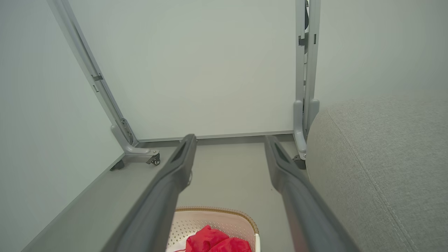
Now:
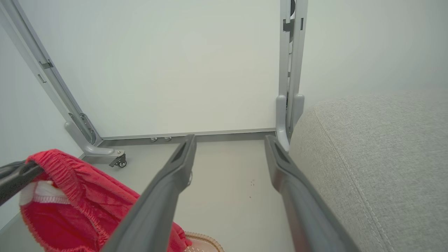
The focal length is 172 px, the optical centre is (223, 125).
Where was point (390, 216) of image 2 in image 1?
[382, 176]
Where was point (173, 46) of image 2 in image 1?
[204, 61]
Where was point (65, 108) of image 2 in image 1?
[110, 113]
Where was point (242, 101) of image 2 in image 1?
[262, 106]
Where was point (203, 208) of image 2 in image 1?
[230, 198]
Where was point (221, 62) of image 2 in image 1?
[244, 72]
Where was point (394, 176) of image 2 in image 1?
[386, 150]
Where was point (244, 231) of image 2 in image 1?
[267, 217]
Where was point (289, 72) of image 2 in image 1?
[304, 80]
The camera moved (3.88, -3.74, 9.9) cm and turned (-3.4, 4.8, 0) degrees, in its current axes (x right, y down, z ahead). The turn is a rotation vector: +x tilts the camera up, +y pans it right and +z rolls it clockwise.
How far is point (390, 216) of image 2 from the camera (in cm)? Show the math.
In image 1: (382, 176)
Lens distortion: too large to triangulate
Depth by eye ≈ 17.9 cm
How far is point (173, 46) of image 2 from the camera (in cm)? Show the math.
In image 1: (204, 61)
Lens distortion: small
Without the rotation = (204, 61) rotated by (3.4, -4.8, 0) degrees = (189, 48)
Parallax in x = 189 - 173 = 16 px
Pixels from centre = 189 - 223 = -34 px
Depth = (focal length · move right - pixels from centre · move ahead) / parallax = (172 · 3.88 - (-34) · 9.9) / 16 = (667.36 - (-336.6)) / 16 = 1003.96 / 16 = 62.7 cm
